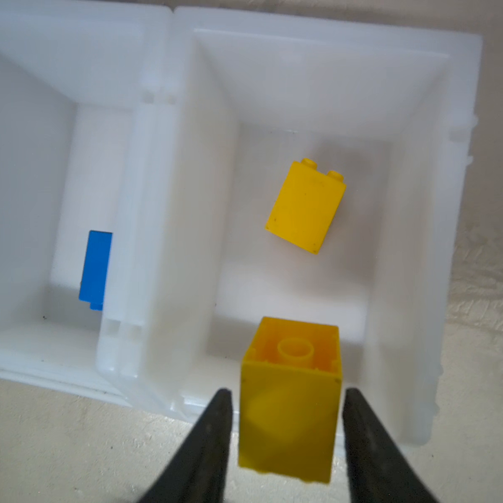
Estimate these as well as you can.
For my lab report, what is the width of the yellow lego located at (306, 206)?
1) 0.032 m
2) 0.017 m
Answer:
1
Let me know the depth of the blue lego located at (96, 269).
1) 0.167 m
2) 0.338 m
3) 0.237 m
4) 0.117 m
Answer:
1
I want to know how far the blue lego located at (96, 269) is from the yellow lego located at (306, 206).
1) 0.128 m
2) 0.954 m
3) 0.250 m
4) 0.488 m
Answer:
1
